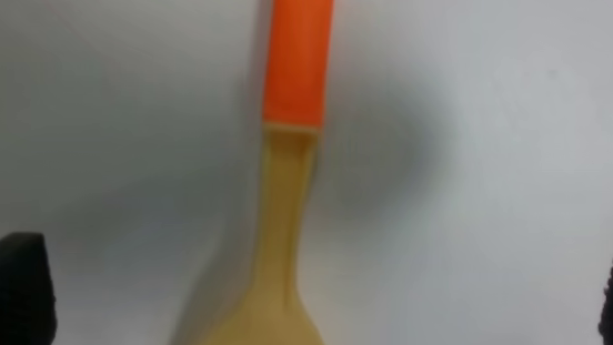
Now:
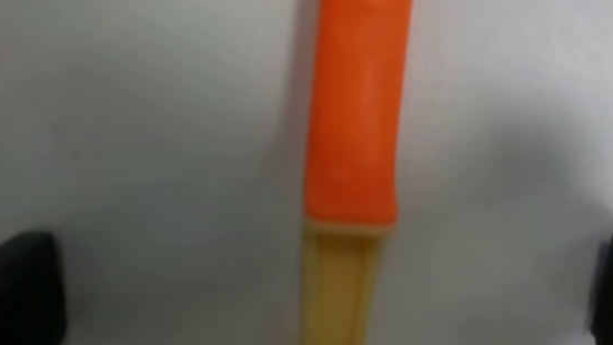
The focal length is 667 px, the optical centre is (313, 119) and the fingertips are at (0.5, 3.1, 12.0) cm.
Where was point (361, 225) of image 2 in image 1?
[300, 126]
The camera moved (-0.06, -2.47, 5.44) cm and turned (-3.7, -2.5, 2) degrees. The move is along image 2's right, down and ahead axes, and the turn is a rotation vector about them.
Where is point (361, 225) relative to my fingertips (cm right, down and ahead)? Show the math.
Match in image 1: (300, 126)
Lens distortion: small
With the camera's turn undone = (300, 126) rotated by (3.7, 2.5, -2) degrees = (329, 83)
Disparity in y = 83 - 225 = -142 px
Pixels from centre = 83 - 119 = -36 px
Depth = (focal length * move down - pixels from centre * move ahead) / disparity = (667 * (-2.47) - (-36) * 5.44) / (-142) = (-1647.49 - (-195.84)) / (-142) = -1451.65 / (-142) = 10.2 cm
Right of the camera = (x - centre x) * depth / focal length = (361 - 313) * 10.2 / 667 = 0.7 cm
Down from the camera = (y - centre y) * depth / focal length = (225 - 119) * 10.2 / 667 = 1.6 cm
Offset = (right, down, depth) - fingertips = (0.7, 1.6, 10.2) - (0.5, 3.1, 12.0) = (0.2, -1.5, -1.8) cm
Between the fingers? no
